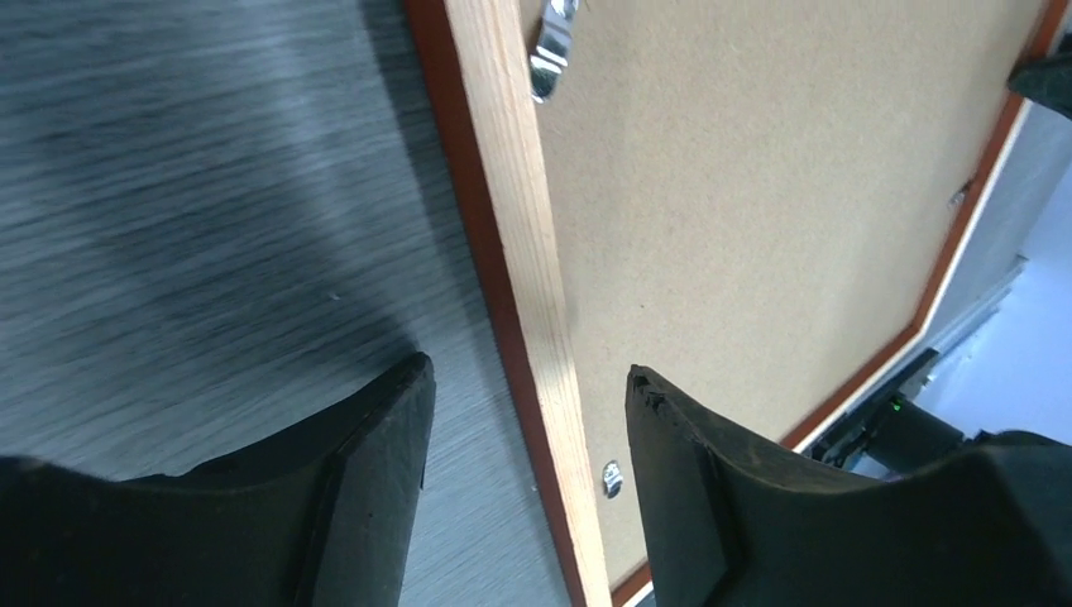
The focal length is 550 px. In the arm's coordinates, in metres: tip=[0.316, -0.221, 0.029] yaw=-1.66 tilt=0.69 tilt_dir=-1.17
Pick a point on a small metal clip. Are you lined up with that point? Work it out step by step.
Small metal clip: pixel (549, 60)
Where the gripper would land if lowered straight down: (502, 352)
Error right in the picture ≈ 0.015 m
Error up in the picture ≈ 0.077 m
Picture right, in the arm's axes = (cos(yaw), sin(yaw)) = (cos(-1.66), sin(-1.66)) = (-0.089, -0.996)
Picture up, in the arm's axes = (-sin(yaw), cos(yaw)) = (0.996, -0.089)
Move = error right * picture right + error up * picture up = 0.015 * (-0.089, -0.996) + 0.077 * (0.996, -0.089) = (0.075, -0.022) m
New position = tip + move = (0.316, -0.221) + (0.075, -0.022) = (0.391, -0.243) m
Distance to move = sqrt(0.075^2 + (-0.022)^2) = 0.078 m
Lined up (within 0.02 m)? 0.078 >= 0.02, so no
